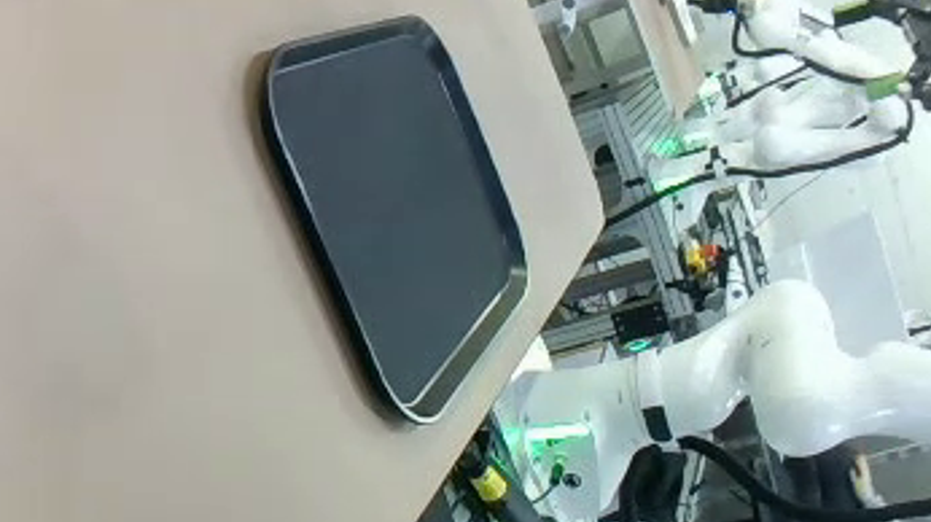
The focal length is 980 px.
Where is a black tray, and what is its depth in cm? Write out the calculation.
Pixel: (372, 135)
Edges: (332, 35), (469, 369)
Apparent size = √((469 − 332)² + (369 − 35)²) = 361 px
Actual size ≈ 26.2 cm
Depth = focal length × actual size ÷ apparent size = 980 × 26.2 ÷ 361 = 71.1 cm
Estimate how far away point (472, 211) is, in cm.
81.7
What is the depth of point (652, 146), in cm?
262.3
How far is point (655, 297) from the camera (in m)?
2.69
